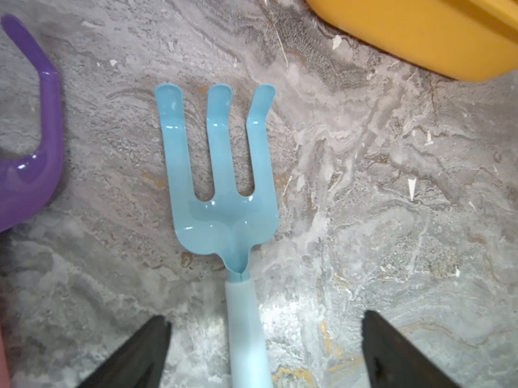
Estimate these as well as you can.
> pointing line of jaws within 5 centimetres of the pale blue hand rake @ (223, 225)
Yep.
